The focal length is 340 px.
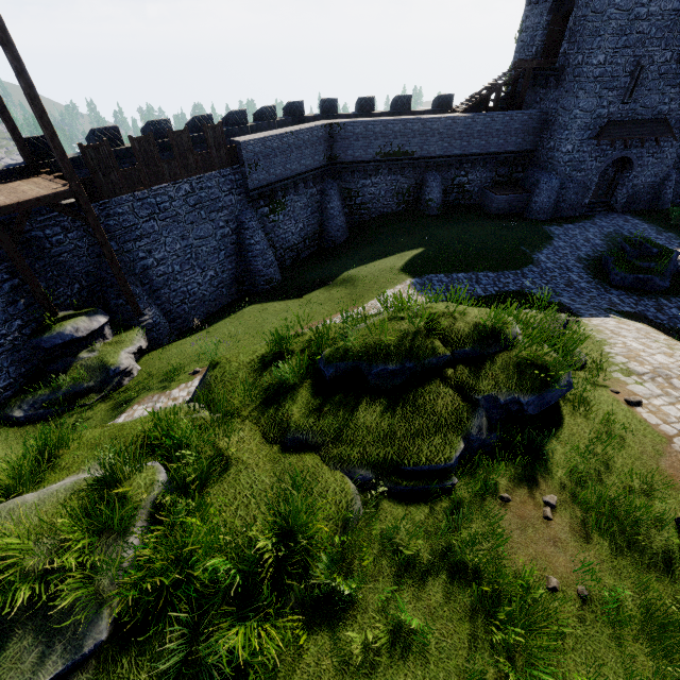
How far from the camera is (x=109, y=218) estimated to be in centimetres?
1552

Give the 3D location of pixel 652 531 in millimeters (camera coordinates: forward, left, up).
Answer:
(5207, -4792, -2937)

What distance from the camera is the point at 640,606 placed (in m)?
4.56

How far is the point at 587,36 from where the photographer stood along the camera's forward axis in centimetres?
2175

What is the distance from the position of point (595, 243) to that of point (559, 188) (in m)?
6.01

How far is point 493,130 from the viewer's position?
84.6 ft

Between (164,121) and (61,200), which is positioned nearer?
(61,200)

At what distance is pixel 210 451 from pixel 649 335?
1362 centimetres

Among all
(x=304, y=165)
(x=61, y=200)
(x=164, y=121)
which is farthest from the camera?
(x=304, y=165)

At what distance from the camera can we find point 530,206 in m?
27.0

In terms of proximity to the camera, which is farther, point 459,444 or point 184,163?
point 184,163

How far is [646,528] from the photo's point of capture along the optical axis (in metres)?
5.25

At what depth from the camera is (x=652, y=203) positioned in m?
28.0

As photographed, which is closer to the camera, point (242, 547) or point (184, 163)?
point (242, 547)

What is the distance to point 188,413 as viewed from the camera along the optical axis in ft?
21.4

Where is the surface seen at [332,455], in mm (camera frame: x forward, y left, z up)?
(5855, 137, -1985)

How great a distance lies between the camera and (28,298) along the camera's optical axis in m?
13.4

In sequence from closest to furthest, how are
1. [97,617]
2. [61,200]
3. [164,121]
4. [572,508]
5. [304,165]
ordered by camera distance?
[97,617], [572,508], [61,200], [164,121], [304,165]

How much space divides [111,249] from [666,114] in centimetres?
3639

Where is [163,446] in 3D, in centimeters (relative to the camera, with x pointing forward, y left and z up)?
(581, 302, -182)

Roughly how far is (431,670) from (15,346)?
1681 cm

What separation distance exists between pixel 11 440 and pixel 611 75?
123 ft

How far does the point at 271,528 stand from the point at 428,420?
10.3 ft
